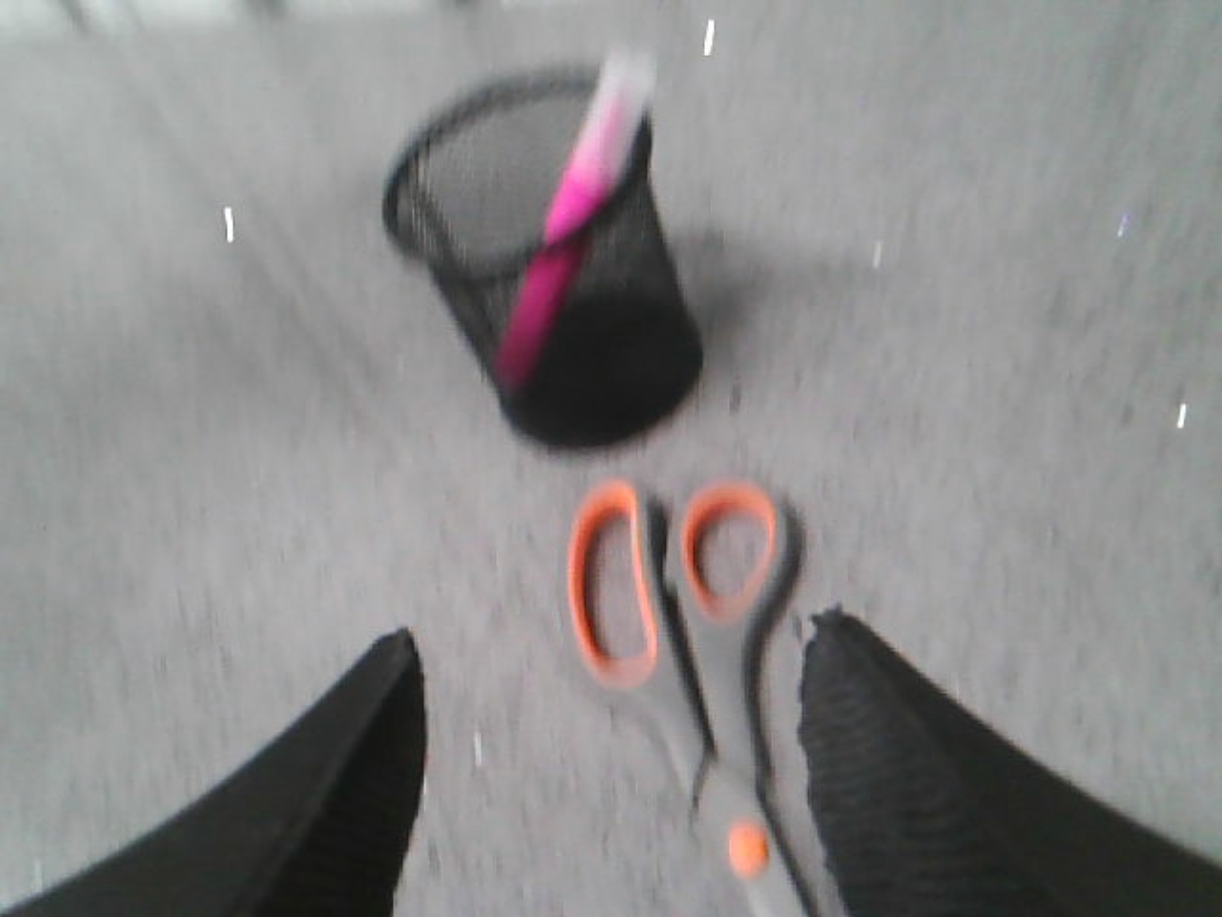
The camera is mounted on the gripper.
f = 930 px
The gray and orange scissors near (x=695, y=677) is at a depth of 0.27 metres.
